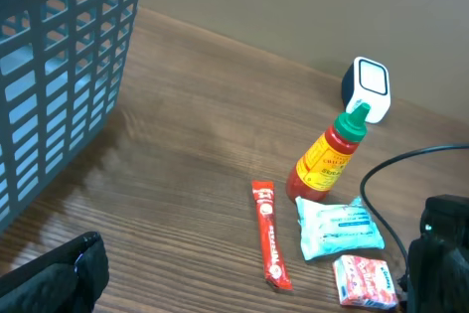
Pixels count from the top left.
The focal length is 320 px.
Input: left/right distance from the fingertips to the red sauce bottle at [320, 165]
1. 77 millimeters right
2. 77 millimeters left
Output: 1
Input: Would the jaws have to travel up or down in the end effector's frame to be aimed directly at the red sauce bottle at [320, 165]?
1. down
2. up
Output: 1
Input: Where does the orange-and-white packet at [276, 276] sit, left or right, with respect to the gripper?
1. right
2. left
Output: 1
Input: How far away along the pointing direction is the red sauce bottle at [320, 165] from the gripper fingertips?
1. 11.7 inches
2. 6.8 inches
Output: 1
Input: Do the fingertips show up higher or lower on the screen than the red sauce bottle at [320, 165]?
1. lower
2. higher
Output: 1
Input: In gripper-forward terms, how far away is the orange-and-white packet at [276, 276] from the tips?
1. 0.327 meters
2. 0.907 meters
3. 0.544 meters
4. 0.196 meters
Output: 4
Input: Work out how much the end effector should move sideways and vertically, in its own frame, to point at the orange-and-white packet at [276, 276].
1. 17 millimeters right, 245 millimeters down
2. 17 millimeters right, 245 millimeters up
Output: 1
